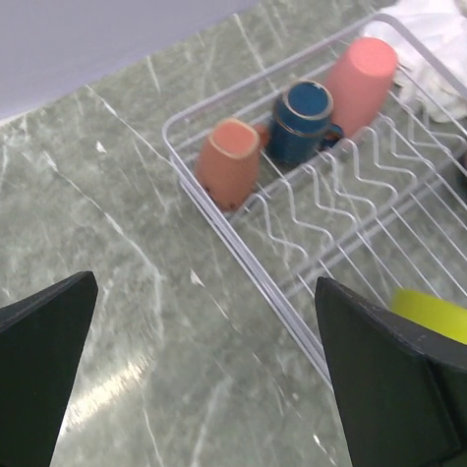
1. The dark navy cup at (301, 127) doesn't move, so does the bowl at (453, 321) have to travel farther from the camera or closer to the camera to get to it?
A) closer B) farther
B
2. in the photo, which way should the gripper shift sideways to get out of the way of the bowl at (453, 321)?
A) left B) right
A
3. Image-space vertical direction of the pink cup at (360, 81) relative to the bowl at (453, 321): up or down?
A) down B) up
B
